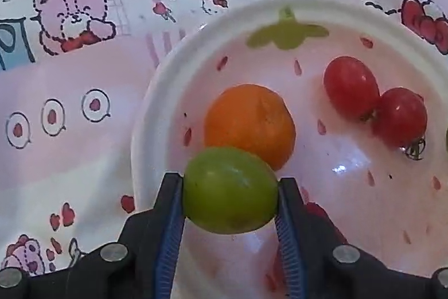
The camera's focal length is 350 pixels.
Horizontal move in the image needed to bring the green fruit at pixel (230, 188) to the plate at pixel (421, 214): right.
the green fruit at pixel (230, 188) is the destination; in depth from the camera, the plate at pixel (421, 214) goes closer
